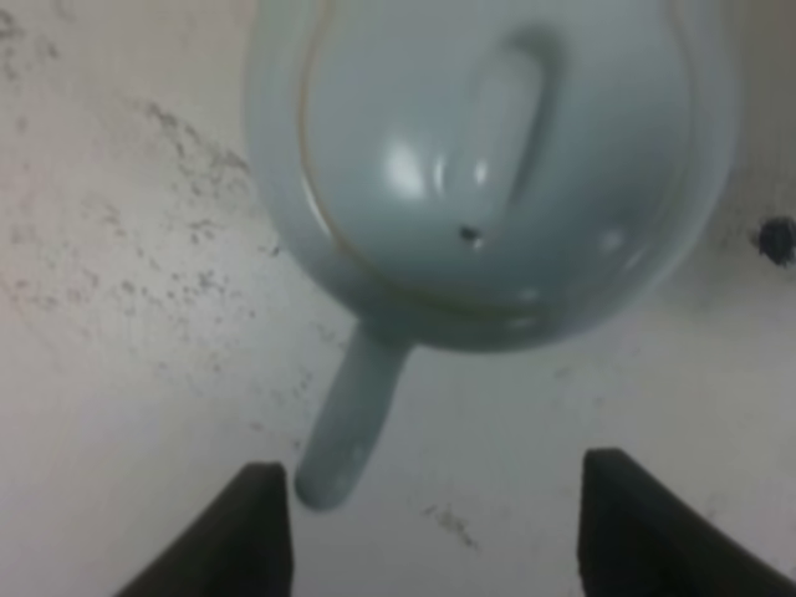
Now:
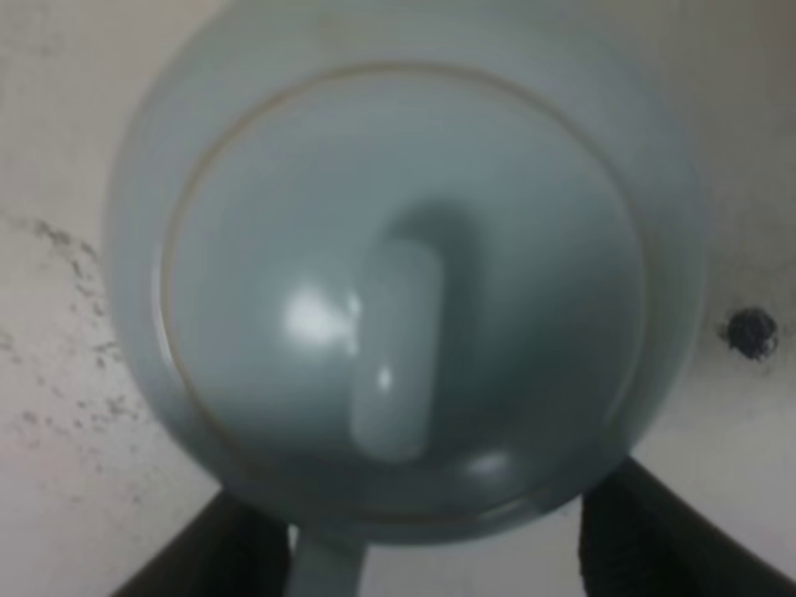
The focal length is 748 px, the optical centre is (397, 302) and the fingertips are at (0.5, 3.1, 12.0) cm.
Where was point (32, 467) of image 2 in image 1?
[127, 332]
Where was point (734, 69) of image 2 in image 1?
out of view
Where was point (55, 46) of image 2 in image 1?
out of view
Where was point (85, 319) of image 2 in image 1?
[183, 197]
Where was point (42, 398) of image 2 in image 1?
[141, 269]
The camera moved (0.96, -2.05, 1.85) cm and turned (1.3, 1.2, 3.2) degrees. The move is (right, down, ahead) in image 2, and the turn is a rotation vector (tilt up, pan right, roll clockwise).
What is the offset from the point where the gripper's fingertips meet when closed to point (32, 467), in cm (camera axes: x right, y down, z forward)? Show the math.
In image 1: (127, 332)
Lens distortion: small
Without the rotation = (127, 332) rotated by (-1.3, -1.2, -3.2) degrees = (111, 365)
Shift in y = 365 − 467 = -102 px
Pixels from centre = 365 − 302 = 63 px
Depth = (focal length × move down − pixels from centre × move ahead) ÷ shift = (748 × (-2.05) − 63 × 1.85) ÷ (-102) = (-1533.4 − 116.55) ÷ (-102) = -1649.95 ÷ (-102) = 16.2 cm
Right of the camera = (x − centre x) × depth ÷ focal length = (32 − 397) × 16.2 ÷ 748 = -7.9 cm
Down from the camera = (y − centre y) × depth ÷ focal length = (467 − 302) × 16.2 ÷ 748 = 3.6 cm
From the fingertips = (right, down, depth) − fingertips = (-7.9, 3.6, 16.2) − (0.5, 3.1, 12.0) = (-8.4, 0.5, 4.2) cm
Would the fingertips close on that exact spot? no
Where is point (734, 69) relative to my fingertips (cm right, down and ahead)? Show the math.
In image 1: out of view, so can't triangulate
Estimated depth ≈ 13.4 cm
Right of the camera = (x − centre x) × depth ÷ focal length = (734 − 397) × 13.4 ÷ 748 = 6.0 cm
Down from the camera = (y − centre y) × depth ÷ focal length = (69 − 302) × 13.4 ÷ 748 = -4.2 cm
From the fingertips = (right, down, depth) − fingertips = (6.0, -4.2, 13.4) − (0.5, 3.1, 12.0) = (5.5, -7.3, 1.4) cm
Would the fingertips close on that exact spot? no
